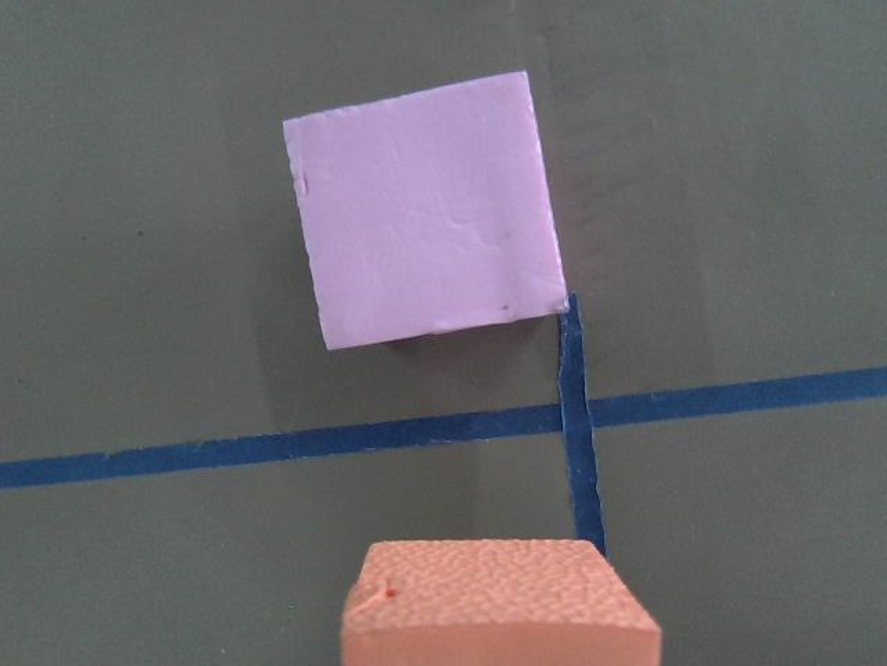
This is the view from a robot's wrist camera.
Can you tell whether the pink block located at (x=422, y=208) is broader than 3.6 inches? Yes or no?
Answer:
no
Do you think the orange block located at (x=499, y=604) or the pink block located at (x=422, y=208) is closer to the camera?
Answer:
the orange block
